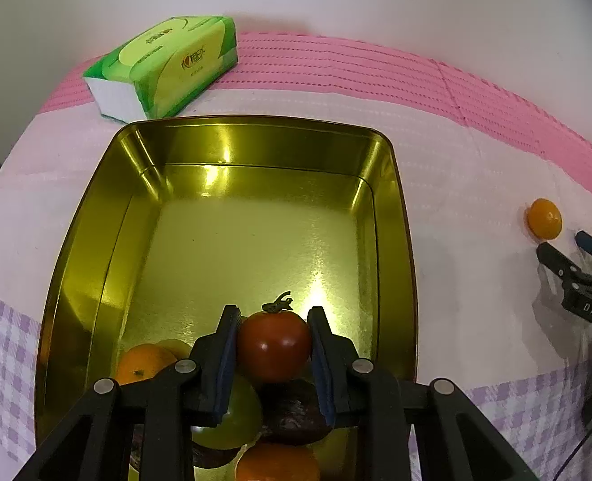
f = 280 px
Q: From where this photo was taken, how far away is the spot at (432, 79)? A rough figure will do.
A: 27 cm.
Q: Of the spot at (389, 316) and the spot at (372, 40), is the latter farther from the camera? Return a boolean.
A: True
Q: Tell me how far into the scene the spot at (381, 119) sits, measured from the camera. A rough figure will do.
A: 23 cm.
Q: What is the depth value of the spot at (127, 253)? A rough figure will do.
A: 16 cm.
Q: Which is nearer to the camera, would you say: the spot at (477, 281) or the spot at (337, 397)?
A: The spot at (337, 397).
